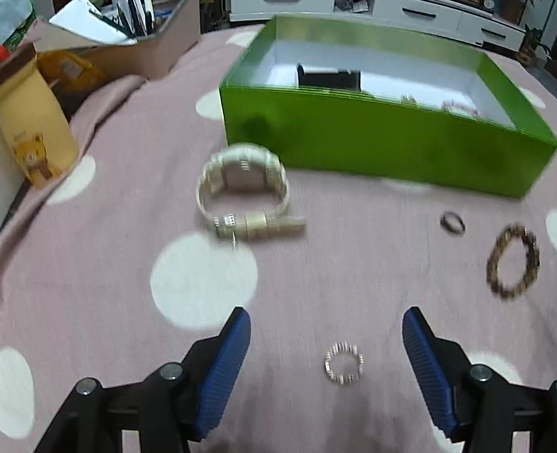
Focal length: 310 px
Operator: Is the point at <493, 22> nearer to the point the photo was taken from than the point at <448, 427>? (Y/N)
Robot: N.
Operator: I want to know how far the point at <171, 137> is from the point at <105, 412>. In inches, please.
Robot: 10.5
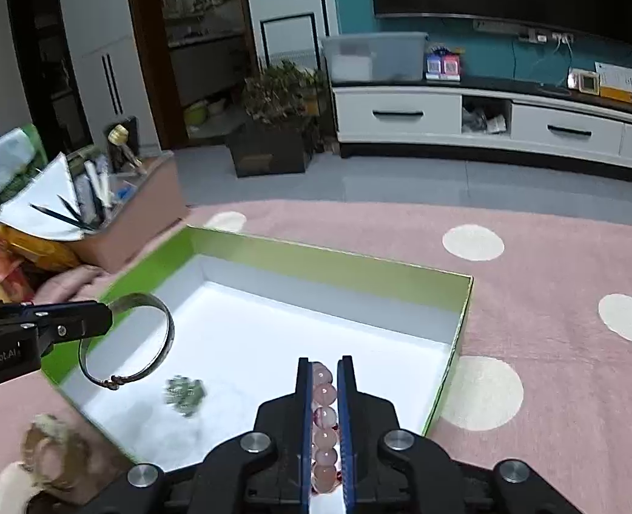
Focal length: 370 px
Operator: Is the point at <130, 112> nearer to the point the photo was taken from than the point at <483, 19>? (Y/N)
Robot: N.
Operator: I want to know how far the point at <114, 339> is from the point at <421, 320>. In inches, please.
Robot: 10.6
